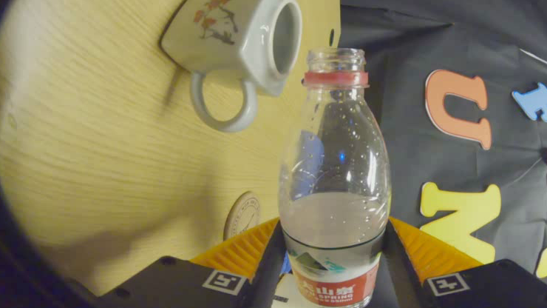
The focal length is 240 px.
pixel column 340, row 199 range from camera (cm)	10
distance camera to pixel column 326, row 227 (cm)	11
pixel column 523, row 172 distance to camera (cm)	48
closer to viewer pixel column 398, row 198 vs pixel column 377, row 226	pixel column 377, row 226
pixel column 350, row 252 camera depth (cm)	11
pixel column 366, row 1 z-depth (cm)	65
